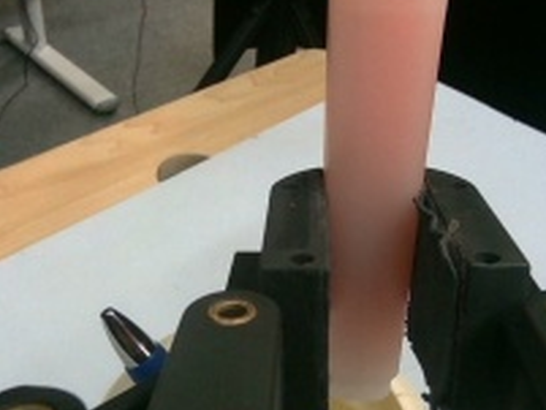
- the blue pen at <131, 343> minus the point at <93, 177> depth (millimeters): -263
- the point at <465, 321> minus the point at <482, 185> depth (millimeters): -352
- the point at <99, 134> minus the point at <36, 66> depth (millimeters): -1252
